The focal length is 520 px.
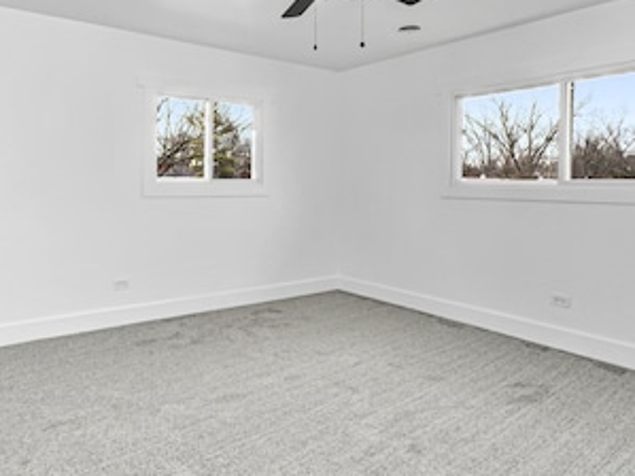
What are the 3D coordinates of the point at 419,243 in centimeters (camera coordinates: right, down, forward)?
(90, 1, 497)

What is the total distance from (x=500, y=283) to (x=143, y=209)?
2.97 m

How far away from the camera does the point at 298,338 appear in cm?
406

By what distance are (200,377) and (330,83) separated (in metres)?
3.52

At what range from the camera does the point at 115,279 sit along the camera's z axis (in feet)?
13.7

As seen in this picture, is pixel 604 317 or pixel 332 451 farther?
pixel 604 317

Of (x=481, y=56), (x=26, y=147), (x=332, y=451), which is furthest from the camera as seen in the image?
(x=481, y=56)

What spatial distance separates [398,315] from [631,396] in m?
1.90

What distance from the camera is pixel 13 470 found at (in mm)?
2150

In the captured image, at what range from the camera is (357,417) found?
2803 millimetres

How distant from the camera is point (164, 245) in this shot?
4.45 metres

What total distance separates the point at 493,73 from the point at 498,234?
51.3 inches

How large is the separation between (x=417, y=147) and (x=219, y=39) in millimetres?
2049

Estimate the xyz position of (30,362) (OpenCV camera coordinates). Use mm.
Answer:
(-1889, 796, 3341)

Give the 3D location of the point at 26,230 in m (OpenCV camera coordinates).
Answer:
(-2.17, -0.07, 3.69)

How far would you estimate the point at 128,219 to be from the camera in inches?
166

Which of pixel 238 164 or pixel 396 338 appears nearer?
pixel 396 338

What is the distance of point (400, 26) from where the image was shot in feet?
13.1

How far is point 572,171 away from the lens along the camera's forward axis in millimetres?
4059

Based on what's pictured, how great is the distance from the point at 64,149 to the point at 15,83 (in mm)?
580

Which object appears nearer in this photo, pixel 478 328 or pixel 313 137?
pixel 478 328

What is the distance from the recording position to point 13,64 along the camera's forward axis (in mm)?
3477

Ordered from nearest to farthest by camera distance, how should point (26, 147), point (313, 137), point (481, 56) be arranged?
point (26, 147)
point (481, 56)
point (313, 137)
